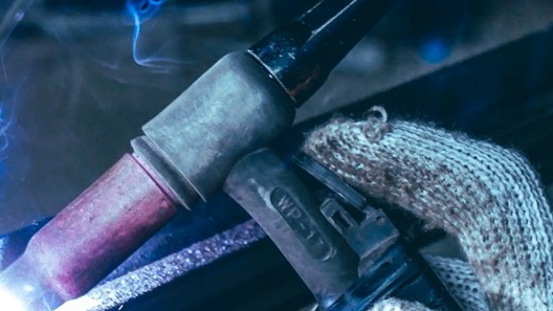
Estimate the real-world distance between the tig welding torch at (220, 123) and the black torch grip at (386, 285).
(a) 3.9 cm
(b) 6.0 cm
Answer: b
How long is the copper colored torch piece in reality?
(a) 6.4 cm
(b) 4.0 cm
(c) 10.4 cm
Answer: b
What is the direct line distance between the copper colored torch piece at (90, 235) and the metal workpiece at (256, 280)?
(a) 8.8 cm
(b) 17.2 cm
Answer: a
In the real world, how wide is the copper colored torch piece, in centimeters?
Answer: 1.7 cm
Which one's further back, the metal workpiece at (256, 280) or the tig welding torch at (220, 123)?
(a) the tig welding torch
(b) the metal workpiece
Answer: b
